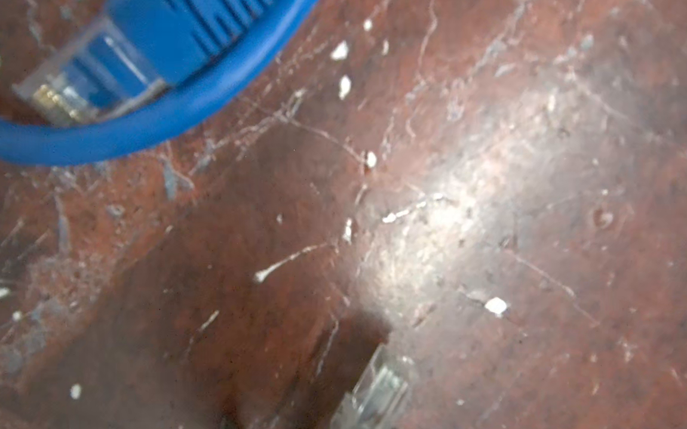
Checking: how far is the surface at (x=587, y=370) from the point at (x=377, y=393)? roughly 2.2 inches
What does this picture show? It shows a blue network cable with a clear plug, and another clear plastic piece, on a worn reddish-brown surface.
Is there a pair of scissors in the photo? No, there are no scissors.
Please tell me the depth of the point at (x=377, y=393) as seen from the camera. roughly 3.8 inches
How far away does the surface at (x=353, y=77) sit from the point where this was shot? roughly 3.1 inches
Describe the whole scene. A blue cable curves across the top left corner, next to a clear plastic plug with gold contacts and a blue ribbed sleeve. Another clear plastic piece that looks like a connector pokes in at the bottom edge. The surface beneath is reddish brown, with pale streaks, white specks, a shiny patch of reflected light and a dark shadow near the bottom.
